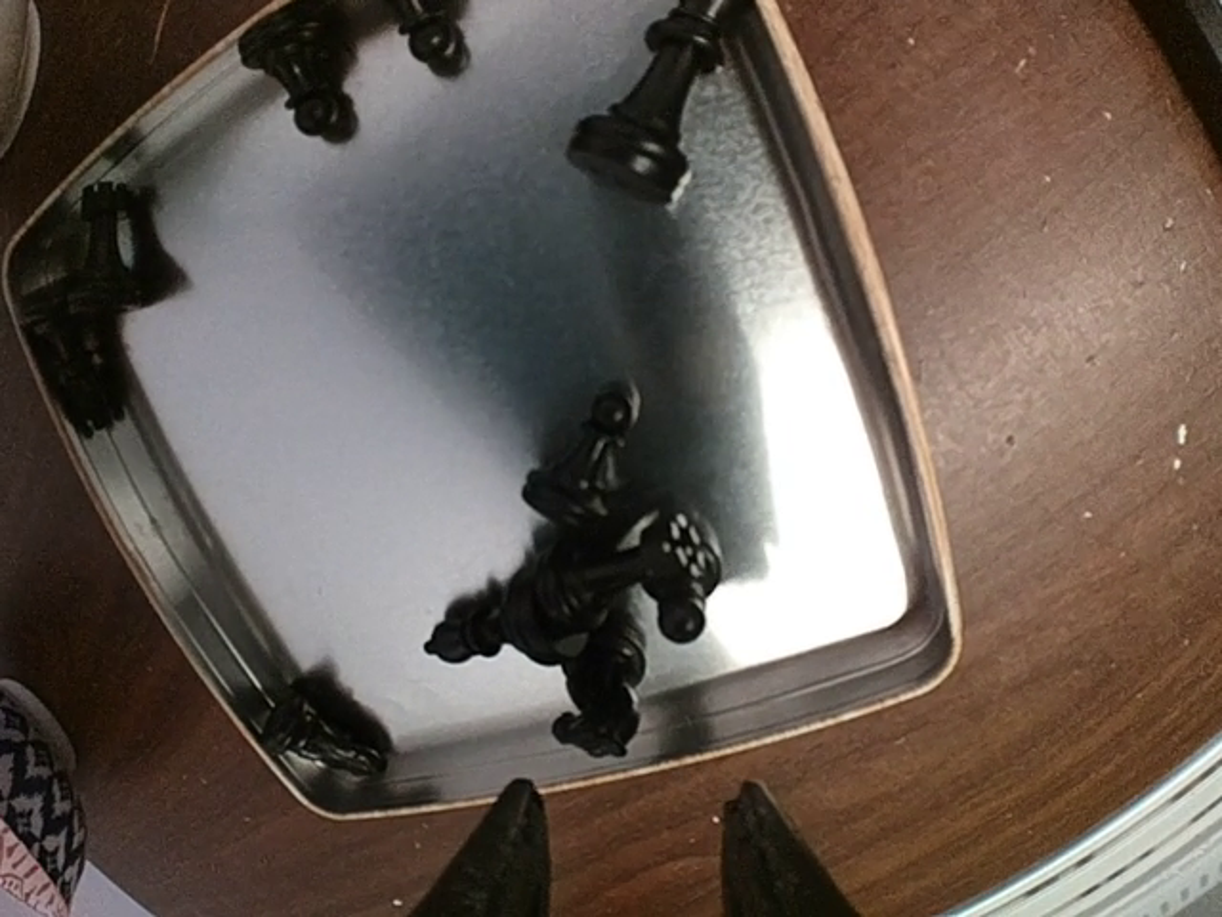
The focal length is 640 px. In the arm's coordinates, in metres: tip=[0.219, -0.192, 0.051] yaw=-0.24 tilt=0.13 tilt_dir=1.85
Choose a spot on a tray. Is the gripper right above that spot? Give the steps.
Tray: at (405, 300)
Where the gripper would land: (641, 737)
Gap right in the image ≈ -0.044 m
Gap up in the image ≈ 0.076 m
Image right, in the arm's axes = (cos(yaw), sin(yaw)) = (cos(-0.24), sin(-0.24)) = (0.971, -0.238)
Image up, in the arm's axes = (-sin(yaw), cos(yaw)) = (0.238, 0.971)
Move = gap right × image right + gap up × image up = -0.044 × (0.971, -0.238) + 0.076 × (0.238, 0.971) = (-0.025, 0.084) m
New position = tip + move = (0.219, -0.192) + (-0.025, 0.084) = (0.194, -0.108) m
Distance to move = √((-0.025)² + 0.084²) = 0.088 m
Lined up (within 0.02 m)? 0.088 ≥ 0.02, so no
